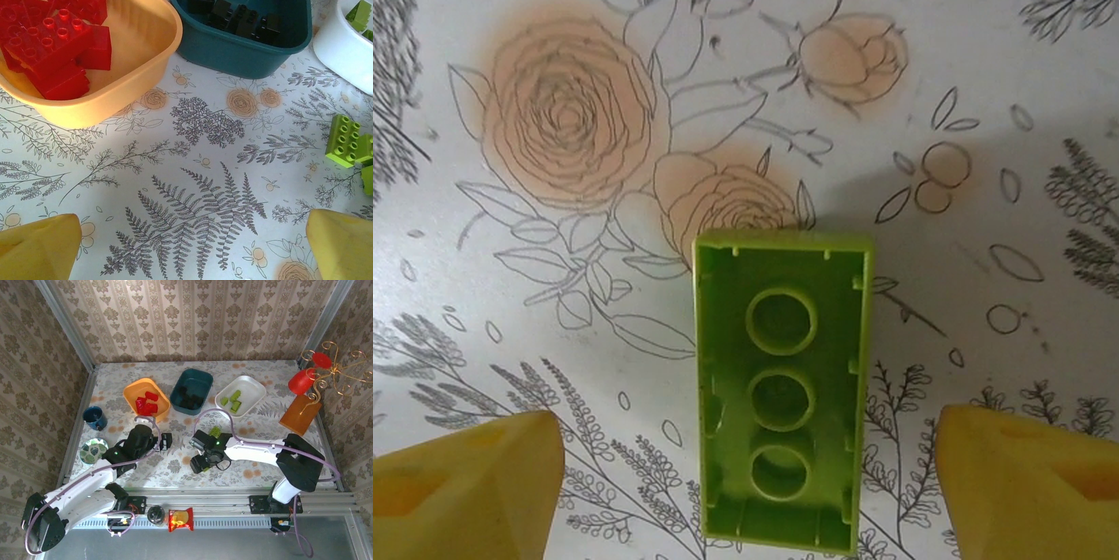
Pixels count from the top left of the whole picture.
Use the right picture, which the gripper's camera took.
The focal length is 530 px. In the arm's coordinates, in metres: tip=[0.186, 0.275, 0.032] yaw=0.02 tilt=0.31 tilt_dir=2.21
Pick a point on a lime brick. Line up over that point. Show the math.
Lime brick: at (780, 405)
Where the gripper would land: (759, 404)
Gap right in the picture ≈ 0.005 m
Gap up in the picture ≈ -0.001 m
Picture right, in the arm's axes = (cos(yaw), sin(yaw)) = (cos(0.02), sin(0.02)) = (1.000, 0.020)
Picture up, in the arm's axes = (-sin(yaw), cos(yaw)) = (-0.020, 1.000)
Move = gap right × picture right + gap up × picture up = 0.005 × (1.000, 0.020) + (-0.001) × (-0.020, 1.000) = (0.005, -0.001) m
New position = tip + move = (0.186, 0.275) + (0.005, -0.001) = (0.191, 0.274) m
Distance to move = √(0.005² + (-0.001)²) = 0.005 m
Lined up before the move (within 0.02 m)? 0.005 < 0.02, so yes
